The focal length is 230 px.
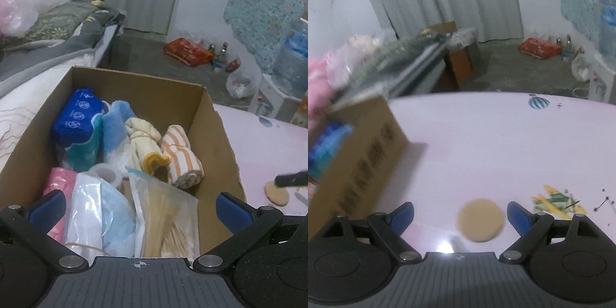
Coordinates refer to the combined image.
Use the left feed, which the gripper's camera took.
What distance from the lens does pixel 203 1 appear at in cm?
212.0

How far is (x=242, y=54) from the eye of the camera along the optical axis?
1921 millimetres

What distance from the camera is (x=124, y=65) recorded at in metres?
1.730

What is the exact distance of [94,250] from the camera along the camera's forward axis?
0.610ft

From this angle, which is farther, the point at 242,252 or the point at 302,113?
the point at 302,113

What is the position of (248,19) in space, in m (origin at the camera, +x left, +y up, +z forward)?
(-0.865, 1.178, 1.732)

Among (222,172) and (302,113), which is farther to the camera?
(302,113)

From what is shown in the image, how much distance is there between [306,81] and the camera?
37.65 inches

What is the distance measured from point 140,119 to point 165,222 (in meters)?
0.174

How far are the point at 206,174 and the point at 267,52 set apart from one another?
1634 millimetres

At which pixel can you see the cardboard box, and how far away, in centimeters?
(215, 132), 29.6 centimeters

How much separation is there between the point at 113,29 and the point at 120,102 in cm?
65.4

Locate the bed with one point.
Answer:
(281, 138)

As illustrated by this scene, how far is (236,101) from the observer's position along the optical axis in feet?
5.270

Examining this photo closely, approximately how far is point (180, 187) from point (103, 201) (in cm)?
12.9

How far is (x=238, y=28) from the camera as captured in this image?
6.258 ft

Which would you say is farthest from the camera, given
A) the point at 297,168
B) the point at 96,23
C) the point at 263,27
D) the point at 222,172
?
the point at 263,27

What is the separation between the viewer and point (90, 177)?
0.230m

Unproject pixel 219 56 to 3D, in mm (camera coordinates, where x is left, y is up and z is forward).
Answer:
(-657, 942, 2105)
